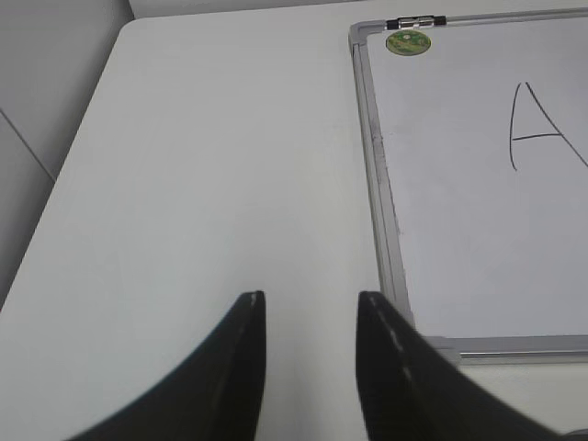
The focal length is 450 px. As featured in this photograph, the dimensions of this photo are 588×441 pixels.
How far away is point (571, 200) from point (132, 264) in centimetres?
40.0

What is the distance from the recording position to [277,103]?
53.6cm

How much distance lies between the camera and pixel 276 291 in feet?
1.253

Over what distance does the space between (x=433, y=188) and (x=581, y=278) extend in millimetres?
140

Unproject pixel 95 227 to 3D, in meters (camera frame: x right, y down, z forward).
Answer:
(-0.193, 0.021, 0.441)

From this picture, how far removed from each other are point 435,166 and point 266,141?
0.592 feet

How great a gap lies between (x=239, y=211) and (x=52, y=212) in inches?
7.45

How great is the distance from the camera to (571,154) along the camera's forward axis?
0.445 metres

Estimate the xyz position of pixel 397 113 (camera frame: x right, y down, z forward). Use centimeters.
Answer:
(11.5, -10.2, 50.3)

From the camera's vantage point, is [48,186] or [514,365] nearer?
[514,365]

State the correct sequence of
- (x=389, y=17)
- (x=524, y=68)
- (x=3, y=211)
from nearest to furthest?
(x=3, y=211)
(x=524, y=68)
(x=389, y=17)

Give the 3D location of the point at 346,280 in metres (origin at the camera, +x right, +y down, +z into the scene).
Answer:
(0.045, 0.064, 0.383)

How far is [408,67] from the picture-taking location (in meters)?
0.552

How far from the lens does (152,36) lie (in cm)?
64.8

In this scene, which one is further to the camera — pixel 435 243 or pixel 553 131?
pixel 553 131

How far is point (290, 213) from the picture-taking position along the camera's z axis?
43.3 cm

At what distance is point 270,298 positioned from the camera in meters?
0.379

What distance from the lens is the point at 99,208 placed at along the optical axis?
0.455 m

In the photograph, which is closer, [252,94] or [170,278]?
[170,278]

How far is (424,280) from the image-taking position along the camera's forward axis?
0.374 meters

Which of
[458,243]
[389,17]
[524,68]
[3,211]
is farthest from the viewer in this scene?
[389,17]

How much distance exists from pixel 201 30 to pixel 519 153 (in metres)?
0.452
